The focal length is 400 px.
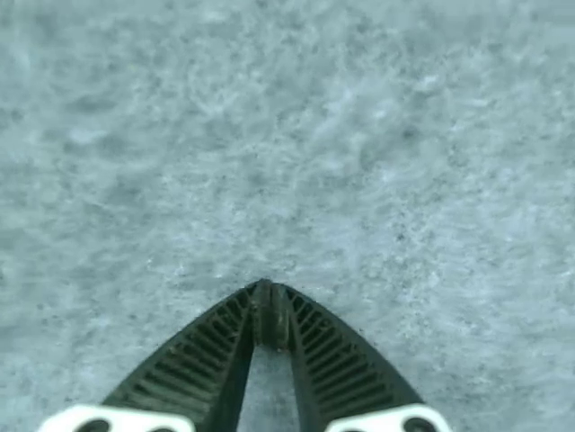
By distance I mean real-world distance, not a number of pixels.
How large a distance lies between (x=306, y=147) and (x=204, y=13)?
4.0 centimetres

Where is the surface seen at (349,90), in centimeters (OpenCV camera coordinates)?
(1.3, -3.1, 10.0)

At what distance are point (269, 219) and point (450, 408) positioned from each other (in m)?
0.08

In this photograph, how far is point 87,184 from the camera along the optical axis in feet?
0.36

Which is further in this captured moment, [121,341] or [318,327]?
[121,341]

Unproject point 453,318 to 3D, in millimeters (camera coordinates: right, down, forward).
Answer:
(44, 28, 114)

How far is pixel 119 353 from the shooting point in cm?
12.0

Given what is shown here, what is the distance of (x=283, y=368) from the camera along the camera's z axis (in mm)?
118

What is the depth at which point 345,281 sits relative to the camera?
112mm

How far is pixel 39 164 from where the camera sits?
4.22 inches

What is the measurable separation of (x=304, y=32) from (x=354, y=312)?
0.07 m

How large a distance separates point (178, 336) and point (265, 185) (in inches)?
1.67

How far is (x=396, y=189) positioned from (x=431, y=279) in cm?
2.7

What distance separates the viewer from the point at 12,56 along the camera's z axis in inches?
3.96

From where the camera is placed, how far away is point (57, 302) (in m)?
0.12

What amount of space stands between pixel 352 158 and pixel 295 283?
3.8 cm

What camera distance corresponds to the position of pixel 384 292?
0.11 metres

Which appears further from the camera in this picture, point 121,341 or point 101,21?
point 121,341

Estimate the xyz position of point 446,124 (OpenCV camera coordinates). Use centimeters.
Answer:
(3.7, -2.3, 10.1)

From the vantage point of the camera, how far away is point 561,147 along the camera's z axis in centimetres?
10.2

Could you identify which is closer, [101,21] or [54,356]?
[101,21]
